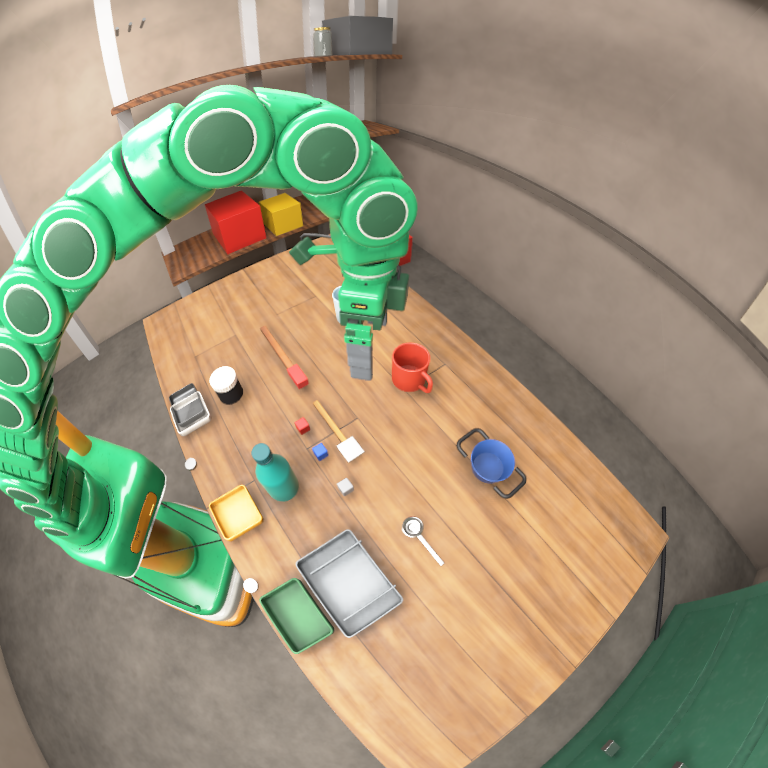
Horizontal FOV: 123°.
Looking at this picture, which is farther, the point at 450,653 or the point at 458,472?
the point at 458,472

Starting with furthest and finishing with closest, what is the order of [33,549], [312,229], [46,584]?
[312,229] > [33,549] > [46,584]

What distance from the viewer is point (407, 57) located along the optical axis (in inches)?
63.88

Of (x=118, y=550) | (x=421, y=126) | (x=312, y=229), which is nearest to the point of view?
(x=118, y=550)

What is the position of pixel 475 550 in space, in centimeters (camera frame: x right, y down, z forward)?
(18.6, 33.9, 65.5)

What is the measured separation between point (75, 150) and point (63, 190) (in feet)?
0.804

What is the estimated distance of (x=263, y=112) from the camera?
190 mm

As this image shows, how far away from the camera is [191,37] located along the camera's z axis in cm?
108.1

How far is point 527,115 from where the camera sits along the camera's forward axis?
1.344m

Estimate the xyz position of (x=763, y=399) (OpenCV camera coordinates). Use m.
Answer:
(1.744, 0.071, 0.966)

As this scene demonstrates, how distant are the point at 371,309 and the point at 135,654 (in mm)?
1792

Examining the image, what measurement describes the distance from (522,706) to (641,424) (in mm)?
1803

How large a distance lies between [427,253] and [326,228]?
817mm

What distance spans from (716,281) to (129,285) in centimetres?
332.0

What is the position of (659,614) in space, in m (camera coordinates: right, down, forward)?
(1.324, 1.107, 1.090)

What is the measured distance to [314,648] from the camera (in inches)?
20.97

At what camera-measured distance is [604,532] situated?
0.662 m

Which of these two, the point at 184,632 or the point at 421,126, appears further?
the point at 421,126

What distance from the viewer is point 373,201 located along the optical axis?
28.0 cm

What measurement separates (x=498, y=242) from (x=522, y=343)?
0.647m

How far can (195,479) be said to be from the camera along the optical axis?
0.724 metres

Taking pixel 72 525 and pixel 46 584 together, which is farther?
pixel 46 584

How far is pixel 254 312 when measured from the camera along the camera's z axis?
41.16 inches
